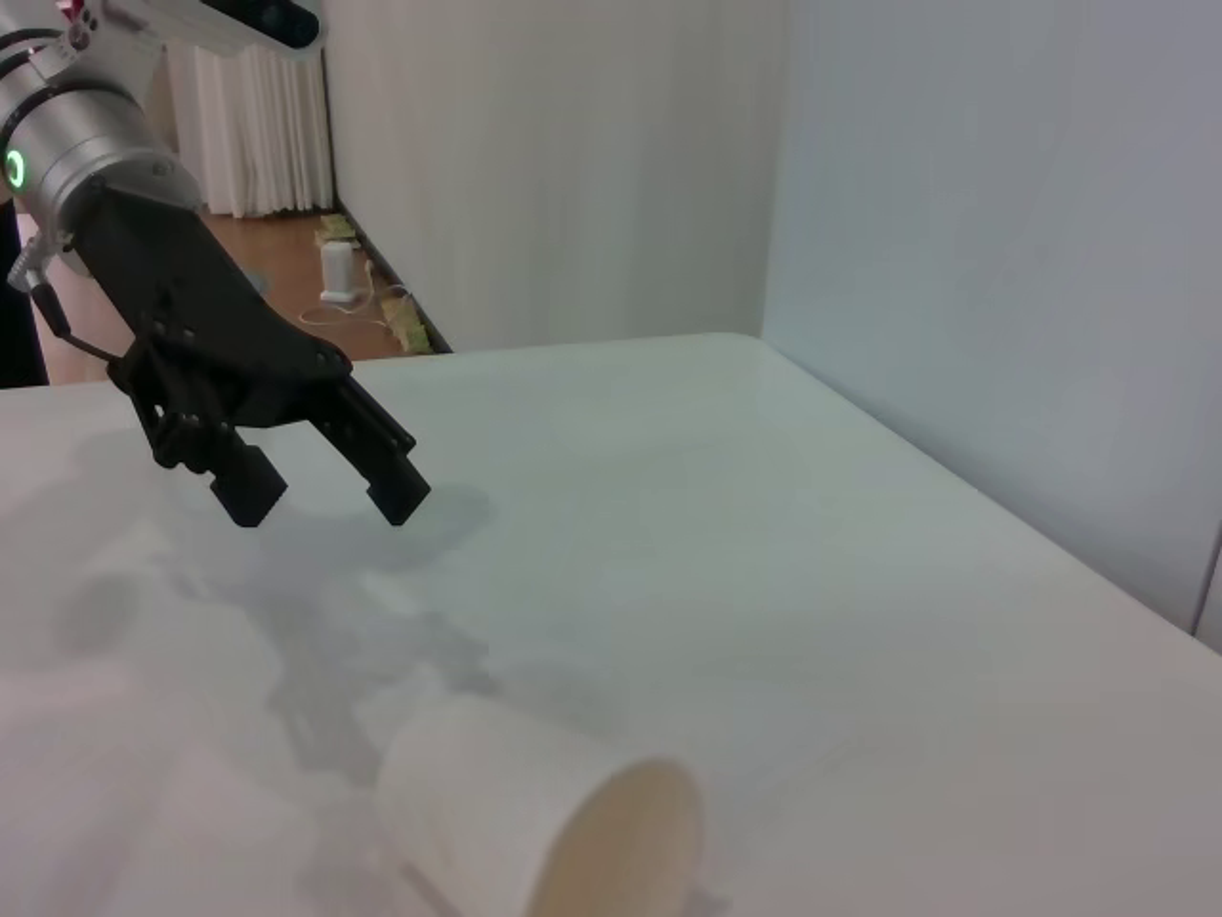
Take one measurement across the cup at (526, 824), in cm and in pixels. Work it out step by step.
Physical size ≈ 11.6 cm
Edges: (380, 775), (693, 881)
Size in pixels = √((693 − 380)² + (881 − 775)²) = 330 px
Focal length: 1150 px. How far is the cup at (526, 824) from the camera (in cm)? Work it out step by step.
Distance from the camera = focal length × physical size ÷ size in pixels = 1150 × 11.6 ÷ 330 = 40.4 cm
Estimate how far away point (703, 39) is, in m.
1.00
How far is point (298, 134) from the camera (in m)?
3.21
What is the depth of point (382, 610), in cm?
51.0
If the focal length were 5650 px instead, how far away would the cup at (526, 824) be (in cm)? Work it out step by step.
Distance from the camera = focal length × physical size ÷ size in pixels = 5650 × 11.6 ÷ 330 = 198.6 cm
